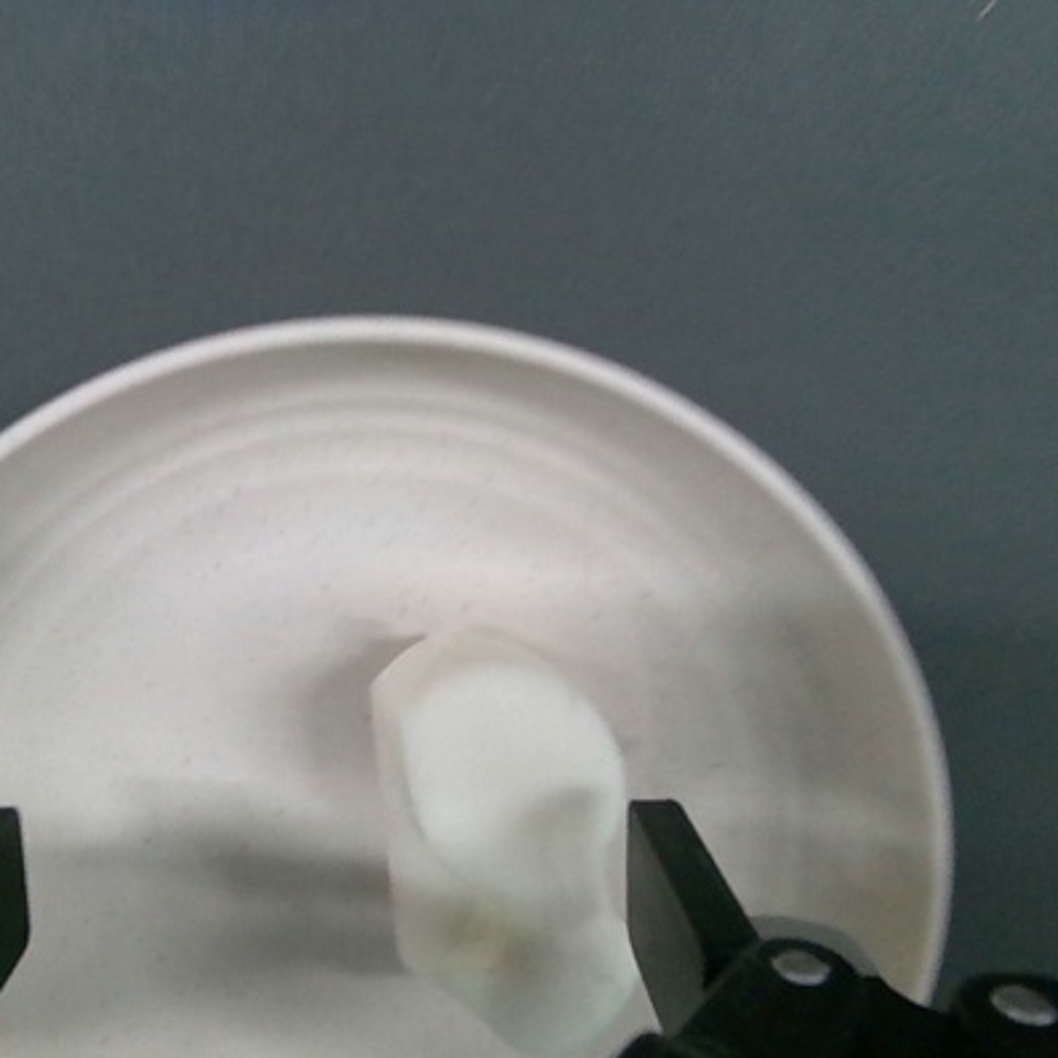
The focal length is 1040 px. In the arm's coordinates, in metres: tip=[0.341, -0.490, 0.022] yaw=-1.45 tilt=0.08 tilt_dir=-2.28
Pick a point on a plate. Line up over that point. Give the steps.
Plate: pixel (123, 635)
Where the gripper would land: (330, 788)
Gap right in the picture ≈ -0.036 m
Gap up in the picture ≈ 0.032 m
Picture right, in the arm's axes = (cos(yaw), sin(yaw)) = (cos(-1.45), sin(-1.45)) = (0.121, -0.993)
Picture up, in the arm's axes = (-sin(yaw), cos(yaw)) = (0.993, 0.121)
Move = gap right × picture right + gap up × picture up = -0.036 × (0.121, -0.993) + 0.032 × (0.993, 0.121) = (0.027, 0.040) m
New position = tip + move = (0.341, -0.490) + (0.027, 0.040) = (0.368, -0.450) m
Distance to move = √(0.027² + 0.040²) = 0.048 m
Lined up to begin with (within 0.02 m)? 0.048 ≥ 0.02, so no
